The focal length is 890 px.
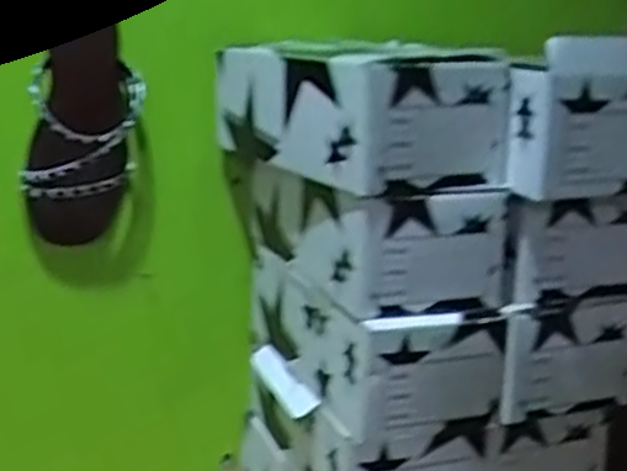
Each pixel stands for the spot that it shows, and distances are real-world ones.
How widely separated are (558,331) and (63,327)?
0.461 m

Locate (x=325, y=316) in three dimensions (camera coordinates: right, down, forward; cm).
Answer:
(1.0, 6.4, 70.1)

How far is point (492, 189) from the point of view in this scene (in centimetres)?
68.4

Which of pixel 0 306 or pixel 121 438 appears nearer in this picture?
pixel 0 306

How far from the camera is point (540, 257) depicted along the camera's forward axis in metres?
0.701

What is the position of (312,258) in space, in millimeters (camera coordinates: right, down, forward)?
(-1, 18, 717)

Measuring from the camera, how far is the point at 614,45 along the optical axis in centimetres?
59.8

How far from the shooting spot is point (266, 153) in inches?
29.33

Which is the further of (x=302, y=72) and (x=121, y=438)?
(x=121, y=438)

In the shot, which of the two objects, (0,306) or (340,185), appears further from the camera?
(0,306)

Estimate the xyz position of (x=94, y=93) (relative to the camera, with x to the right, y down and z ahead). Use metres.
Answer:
(-0.194, -0.126, 0.784)

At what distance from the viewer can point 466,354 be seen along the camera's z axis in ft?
2.206

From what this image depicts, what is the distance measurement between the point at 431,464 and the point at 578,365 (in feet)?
0.472

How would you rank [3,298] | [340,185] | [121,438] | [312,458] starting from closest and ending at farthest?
[340,185] < [312,458] < [3,298] < [121,438]

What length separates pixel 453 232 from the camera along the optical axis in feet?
2.177

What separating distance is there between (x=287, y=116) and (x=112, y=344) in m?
0.325

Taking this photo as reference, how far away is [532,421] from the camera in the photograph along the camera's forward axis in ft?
2.365

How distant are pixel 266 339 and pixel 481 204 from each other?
11.35 inches

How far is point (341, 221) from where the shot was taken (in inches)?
25.84

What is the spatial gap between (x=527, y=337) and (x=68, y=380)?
1.479 ft

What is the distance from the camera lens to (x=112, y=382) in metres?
0.888

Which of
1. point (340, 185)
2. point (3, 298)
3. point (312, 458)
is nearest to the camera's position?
point (340, 185)

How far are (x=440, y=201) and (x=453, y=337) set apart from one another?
0.332 ft
